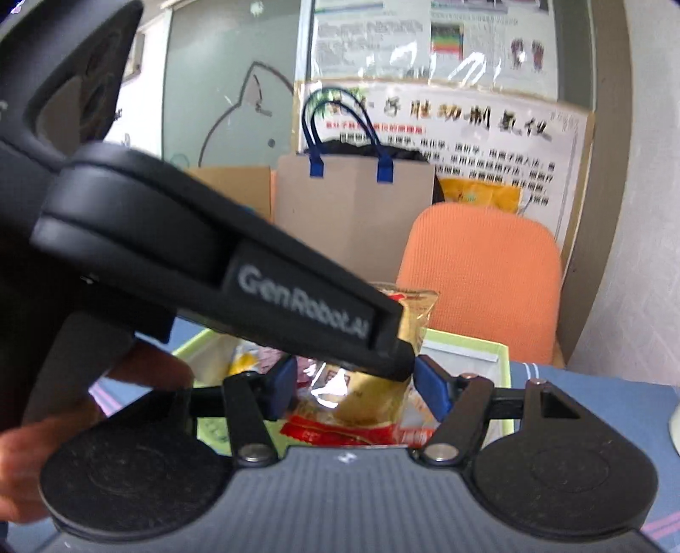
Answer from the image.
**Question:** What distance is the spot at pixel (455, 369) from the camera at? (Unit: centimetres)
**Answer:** About 30 cm.

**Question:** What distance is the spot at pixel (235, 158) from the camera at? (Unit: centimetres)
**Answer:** Close to 119 cm.

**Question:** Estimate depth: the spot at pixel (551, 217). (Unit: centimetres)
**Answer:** Its depth is about 82 cm.

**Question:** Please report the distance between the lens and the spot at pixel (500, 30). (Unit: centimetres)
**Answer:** Approximately 63 cm.

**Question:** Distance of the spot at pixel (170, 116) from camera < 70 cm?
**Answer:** no

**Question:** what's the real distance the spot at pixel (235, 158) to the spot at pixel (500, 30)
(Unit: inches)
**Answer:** That's roughly 43 in.

